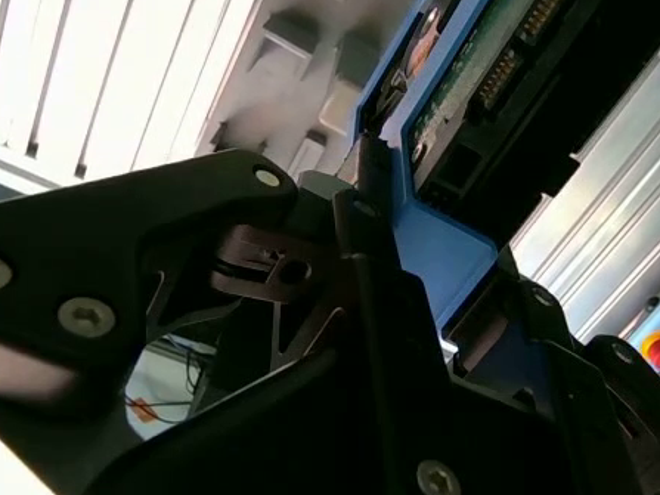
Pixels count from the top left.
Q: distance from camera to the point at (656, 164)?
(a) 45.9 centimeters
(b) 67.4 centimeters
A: (a) 45.9 centimeters
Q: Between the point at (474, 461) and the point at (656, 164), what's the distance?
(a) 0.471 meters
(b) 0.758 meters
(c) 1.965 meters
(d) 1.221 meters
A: (a) 0.471 meters
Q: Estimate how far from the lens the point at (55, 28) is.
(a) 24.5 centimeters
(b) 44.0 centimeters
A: (b) 44.0 centimeters
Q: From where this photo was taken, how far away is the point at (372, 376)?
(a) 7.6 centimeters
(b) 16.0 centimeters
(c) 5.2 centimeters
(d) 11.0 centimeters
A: (a) 7.6 centimeters
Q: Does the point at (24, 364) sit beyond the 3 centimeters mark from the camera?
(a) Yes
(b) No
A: (a) Yes
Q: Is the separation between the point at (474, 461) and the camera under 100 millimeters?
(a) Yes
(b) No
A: (a) Yes
